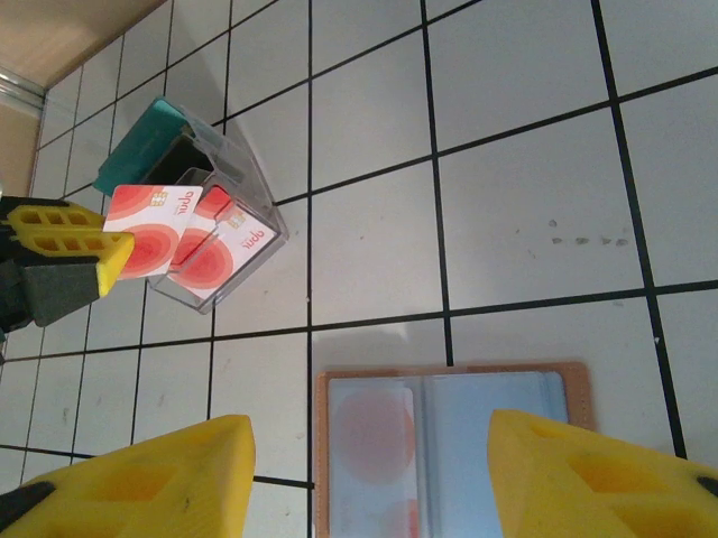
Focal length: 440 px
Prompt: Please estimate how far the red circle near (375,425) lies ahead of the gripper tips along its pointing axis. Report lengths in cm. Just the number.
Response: 12.3

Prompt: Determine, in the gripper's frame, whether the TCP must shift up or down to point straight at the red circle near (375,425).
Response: down

